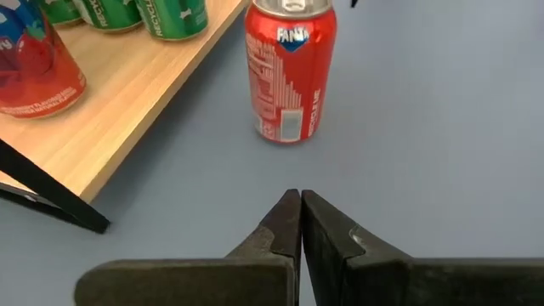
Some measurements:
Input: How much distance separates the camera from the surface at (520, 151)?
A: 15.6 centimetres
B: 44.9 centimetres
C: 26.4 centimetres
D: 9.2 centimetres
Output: C
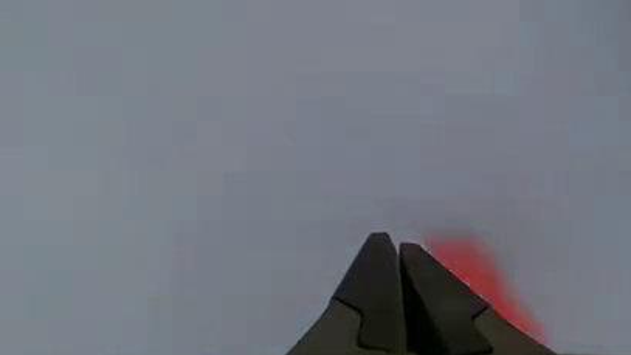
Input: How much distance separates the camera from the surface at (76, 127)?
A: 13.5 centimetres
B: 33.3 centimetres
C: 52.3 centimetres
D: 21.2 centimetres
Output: B
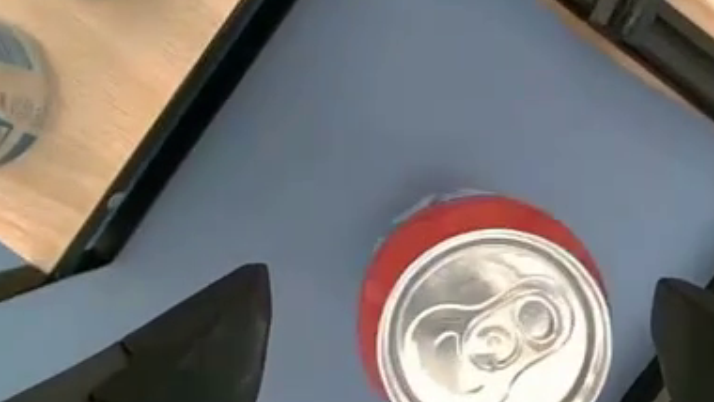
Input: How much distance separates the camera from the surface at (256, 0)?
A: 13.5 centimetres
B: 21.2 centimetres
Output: B
